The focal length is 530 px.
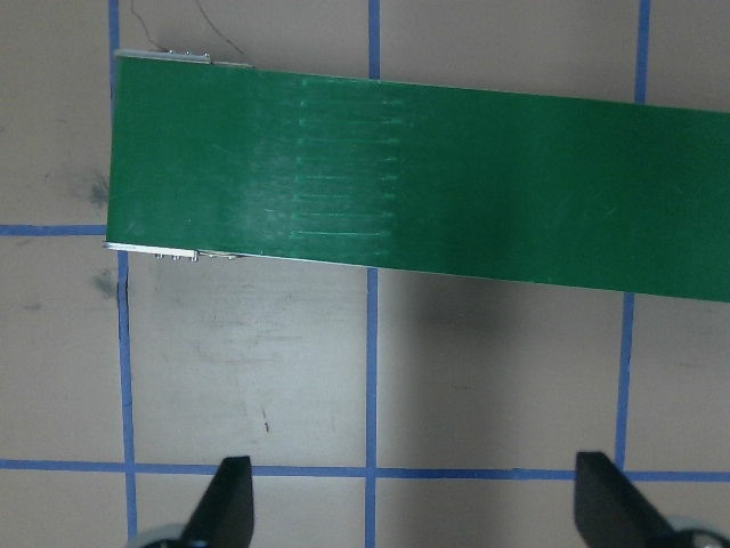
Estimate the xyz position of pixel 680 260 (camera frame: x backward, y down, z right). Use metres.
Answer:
(-0.432, -0.010, 0.254)

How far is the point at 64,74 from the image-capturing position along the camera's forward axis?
0.497 metres

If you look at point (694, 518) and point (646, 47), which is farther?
point (694, 518)

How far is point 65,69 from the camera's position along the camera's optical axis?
0.496 m

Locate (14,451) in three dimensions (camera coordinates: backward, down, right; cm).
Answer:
(-53.1, 18.0, -36.0)

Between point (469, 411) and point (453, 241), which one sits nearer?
point (453, 241)

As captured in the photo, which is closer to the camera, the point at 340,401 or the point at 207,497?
the point at 207,497

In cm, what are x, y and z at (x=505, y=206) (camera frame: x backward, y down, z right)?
(-42.7, -5.4, 11.0)

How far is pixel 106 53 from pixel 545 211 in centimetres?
42.5

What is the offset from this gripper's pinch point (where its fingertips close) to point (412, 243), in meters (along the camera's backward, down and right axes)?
(-0.269, -0.082, 0.023)

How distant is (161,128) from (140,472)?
339mm

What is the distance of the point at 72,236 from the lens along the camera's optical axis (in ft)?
1.672

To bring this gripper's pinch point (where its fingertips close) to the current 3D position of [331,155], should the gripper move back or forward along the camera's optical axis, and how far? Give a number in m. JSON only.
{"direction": "forward", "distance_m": 0.266}

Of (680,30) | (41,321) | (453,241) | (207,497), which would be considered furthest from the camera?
(41,321)

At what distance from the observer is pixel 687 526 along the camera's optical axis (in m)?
0.520

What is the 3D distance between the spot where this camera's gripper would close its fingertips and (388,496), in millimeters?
399

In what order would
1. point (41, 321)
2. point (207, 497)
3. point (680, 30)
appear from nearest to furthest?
point (207, 497), point (680, 30), point (41, 321)

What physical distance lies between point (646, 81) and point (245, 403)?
485 millimetres

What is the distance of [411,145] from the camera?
42.5 cm

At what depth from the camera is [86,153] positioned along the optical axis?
50.2 centimetres

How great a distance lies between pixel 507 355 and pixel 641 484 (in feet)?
0.613

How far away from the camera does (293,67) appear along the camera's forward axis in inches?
19.32

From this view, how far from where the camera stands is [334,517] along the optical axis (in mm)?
528

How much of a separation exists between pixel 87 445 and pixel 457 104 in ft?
1.579

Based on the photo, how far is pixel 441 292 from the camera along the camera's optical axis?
50.5cm

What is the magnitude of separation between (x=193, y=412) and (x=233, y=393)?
0.148ft

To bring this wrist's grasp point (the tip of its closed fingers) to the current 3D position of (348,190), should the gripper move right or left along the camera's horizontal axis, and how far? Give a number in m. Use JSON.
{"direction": "left", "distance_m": 0.029}
